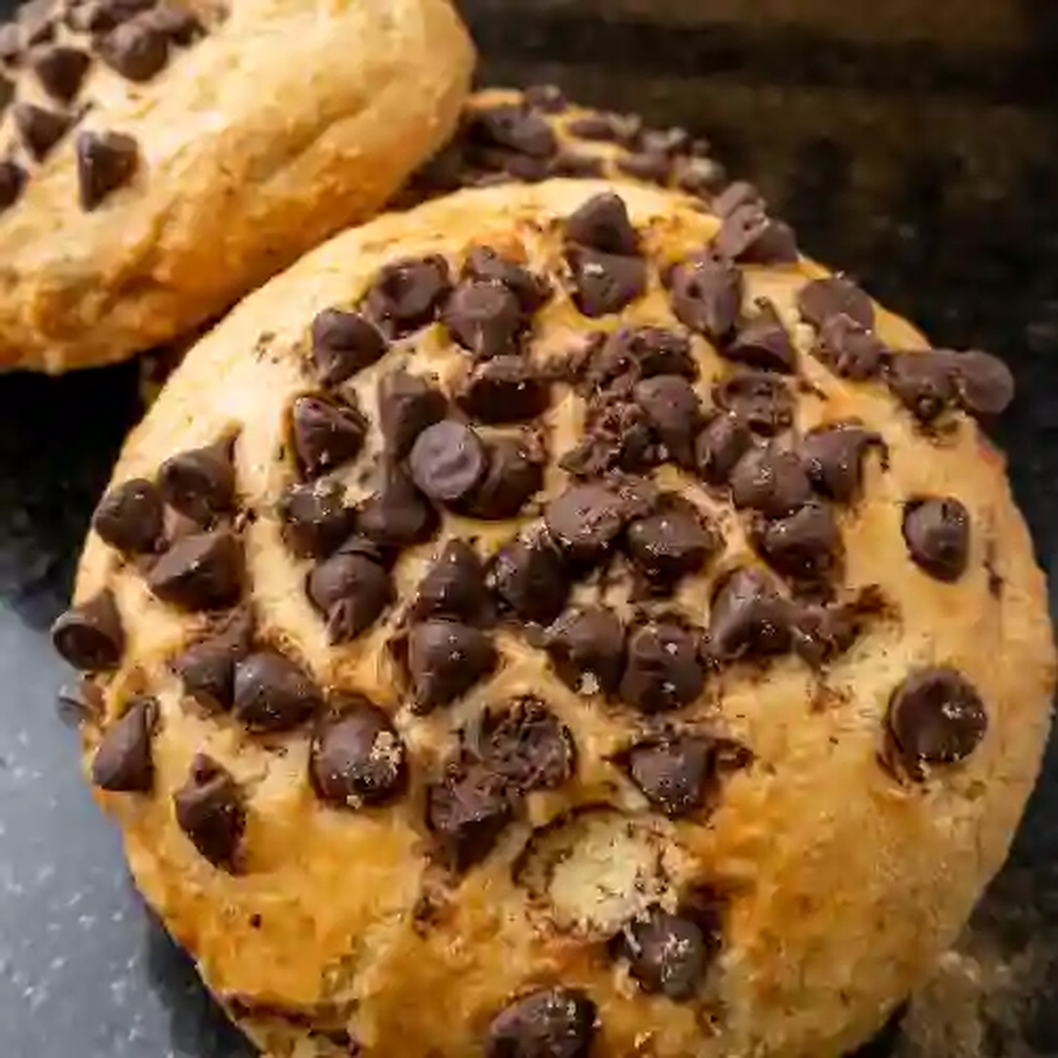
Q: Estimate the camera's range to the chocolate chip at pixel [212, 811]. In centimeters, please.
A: Roughly 28.6 centimeters from the viewpoint.
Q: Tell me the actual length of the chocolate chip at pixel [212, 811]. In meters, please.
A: 0.011 meters or so.
